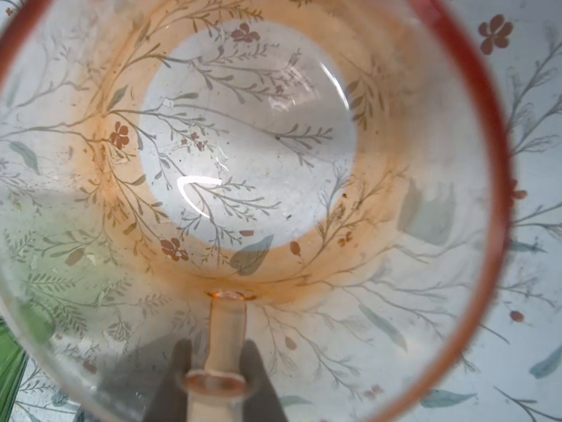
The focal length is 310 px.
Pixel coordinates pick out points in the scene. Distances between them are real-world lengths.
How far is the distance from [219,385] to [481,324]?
0.192 meters

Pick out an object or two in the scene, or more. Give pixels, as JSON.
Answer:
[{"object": "empty orange glass carafe", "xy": [248, 131]}]

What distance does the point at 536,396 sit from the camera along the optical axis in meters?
0.231

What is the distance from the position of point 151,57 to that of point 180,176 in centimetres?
6.7

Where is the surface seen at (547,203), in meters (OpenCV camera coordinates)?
(0.140, -0.006, 0.203)

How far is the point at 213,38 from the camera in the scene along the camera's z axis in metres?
0.165

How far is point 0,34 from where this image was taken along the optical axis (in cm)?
15.3

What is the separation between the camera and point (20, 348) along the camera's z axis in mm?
169

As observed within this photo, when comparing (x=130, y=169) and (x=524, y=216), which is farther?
(x=524, y=216)

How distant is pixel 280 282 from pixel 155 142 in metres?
0.112

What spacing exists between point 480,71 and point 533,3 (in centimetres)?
3.6

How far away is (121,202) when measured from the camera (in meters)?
0.182

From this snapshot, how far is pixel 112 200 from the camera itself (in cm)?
18.0

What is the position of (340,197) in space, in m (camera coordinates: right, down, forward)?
(0.032, -0.008, 0.194)

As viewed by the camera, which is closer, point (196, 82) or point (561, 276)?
point (196, 82)

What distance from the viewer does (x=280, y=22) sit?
16.6 cm

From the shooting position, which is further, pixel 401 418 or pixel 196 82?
pixel 401 418

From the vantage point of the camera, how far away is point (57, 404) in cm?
21.5
